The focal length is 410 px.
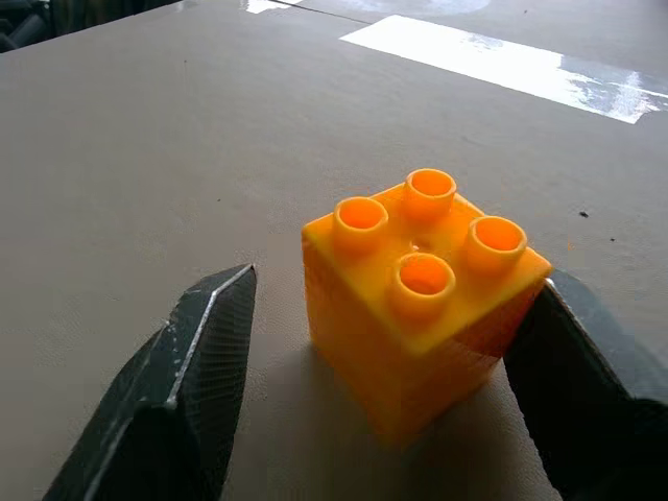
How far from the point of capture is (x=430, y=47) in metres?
0.235

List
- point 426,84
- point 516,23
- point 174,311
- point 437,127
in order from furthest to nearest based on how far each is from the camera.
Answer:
point 516,23 → point 426,84 → point 437,127 → point 174,311

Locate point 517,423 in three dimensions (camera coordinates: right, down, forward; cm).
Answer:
(3.6, 3.4, 8.1)

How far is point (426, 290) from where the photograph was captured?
2.87 inches

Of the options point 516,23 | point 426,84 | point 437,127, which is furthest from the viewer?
point 516,23

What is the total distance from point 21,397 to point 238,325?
47 mm

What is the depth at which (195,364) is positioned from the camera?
6.4 centimetres

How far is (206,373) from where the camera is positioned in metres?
0.069

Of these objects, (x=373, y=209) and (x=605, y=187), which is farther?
(x=605, y=187)

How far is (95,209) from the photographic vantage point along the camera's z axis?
13.0 centimetres

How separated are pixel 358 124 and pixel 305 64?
0.073 meters

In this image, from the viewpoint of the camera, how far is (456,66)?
0.215 meters

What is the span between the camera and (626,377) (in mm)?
58

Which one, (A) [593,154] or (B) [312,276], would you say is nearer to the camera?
(B) [312,276]

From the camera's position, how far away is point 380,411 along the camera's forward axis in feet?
0.269

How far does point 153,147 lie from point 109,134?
0.023 m

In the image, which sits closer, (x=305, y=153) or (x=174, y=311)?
(x=174, y=311)

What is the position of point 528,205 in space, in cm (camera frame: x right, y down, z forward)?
(6.2, -1.5, 13.1)

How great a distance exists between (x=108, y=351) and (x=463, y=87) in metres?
0.183

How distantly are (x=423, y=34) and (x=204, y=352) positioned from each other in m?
0.249

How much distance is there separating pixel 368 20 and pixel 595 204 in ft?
0.685

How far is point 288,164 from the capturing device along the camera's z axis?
0.485 feet

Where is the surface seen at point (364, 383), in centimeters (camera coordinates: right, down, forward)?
(0.6, 2.7, 8.5)
